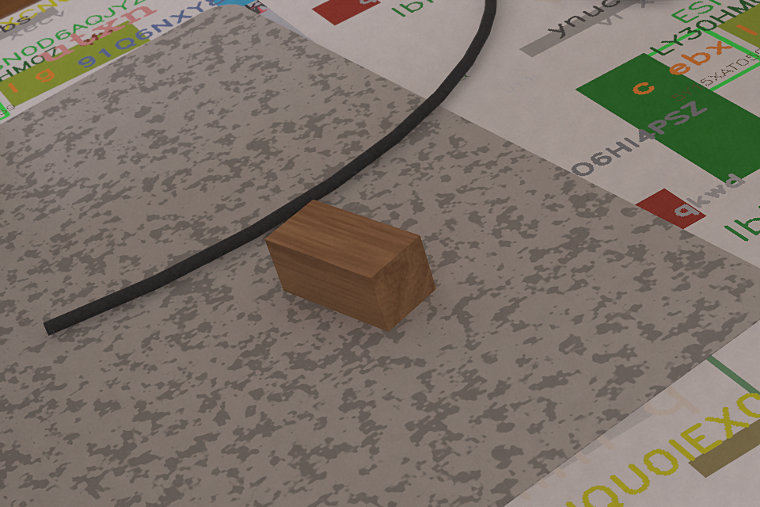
Question: By how much does the camera's distance to the surface at column 297, row 138 exceed its distance to the block at pixel column 351, row 264? Reply in plain English.
Answer: 4.8 inches more distance.

Question: Depth of the surface at column 173, row 134 from the viewer? Reply in plain English.
Answer: About 28.4 inches from the camera.

Question: Report the depth difference of the surface at column 233, row 75 with respect to the surface at column 147, row 301. Reply in plain English.
Answer: Looks like 4.8 inches.

Question: How far is the surface at column 404, row 151 from me, looking through this camera? Reply in plain English.
Answer: The camera is 26.1 inches from the surface at column 404, row 151.

Question: Estimate the camera's range to the surface at column 305, row 116. Reply in plain English.
Answer: 27.7 inches.

Question: depth from camera for the surface at column 312, row 178
Reply in plain English.
Answer: Depth: 26.2 inches.

Question: Determine the distance from the block at pixel column 351, row 264 to the surface at column 312, row 178. Reply in plain English.
Answer: That's roughly 4.0 inches.

Question: What's the as-the-crow-flies distance from the surface at column 233, row 75 to the surface at column 305, row 116? Reply in plain English.
Answer: About 2.4 inches apart.

